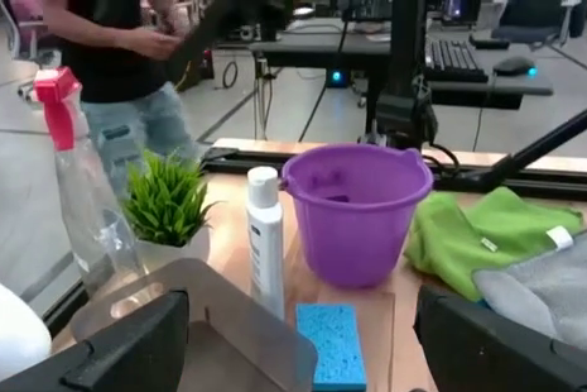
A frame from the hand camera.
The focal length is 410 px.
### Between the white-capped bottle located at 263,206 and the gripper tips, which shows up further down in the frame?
the gripper tips

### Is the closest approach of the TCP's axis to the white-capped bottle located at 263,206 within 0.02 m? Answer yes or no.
no

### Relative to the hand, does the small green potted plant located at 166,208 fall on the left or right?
left

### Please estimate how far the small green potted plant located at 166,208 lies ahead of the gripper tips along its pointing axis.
about 33.3 cm

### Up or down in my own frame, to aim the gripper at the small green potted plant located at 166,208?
down

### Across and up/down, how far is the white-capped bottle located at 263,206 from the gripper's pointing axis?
left by 1.6 cm; down by 4.8 cm

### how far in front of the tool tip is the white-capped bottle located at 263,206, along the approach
about 25.1 cm

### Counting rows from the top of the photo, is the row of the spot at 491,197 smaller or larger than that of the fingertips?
smaller

